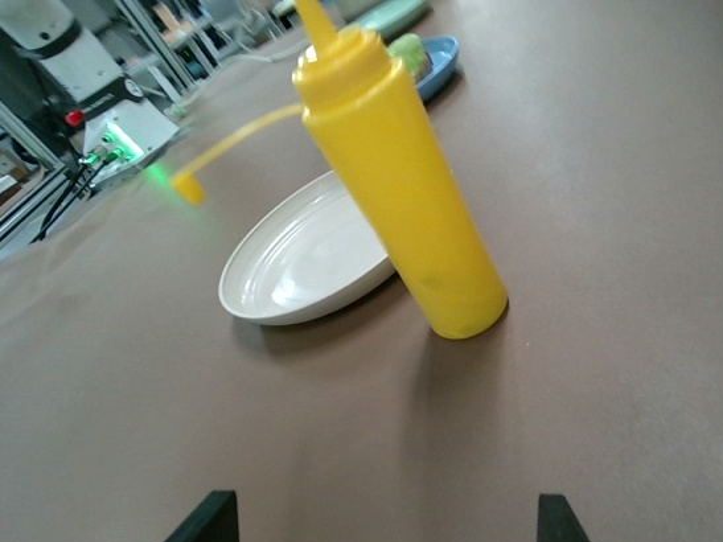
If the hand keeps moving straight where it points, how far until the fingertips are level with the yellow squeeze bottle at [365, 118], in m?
The yellow squeeze bottle: 0.042 m.
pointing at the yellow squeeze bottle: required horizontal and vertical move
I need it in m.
Shift it 0.012 m to the left and 0.131 m up.
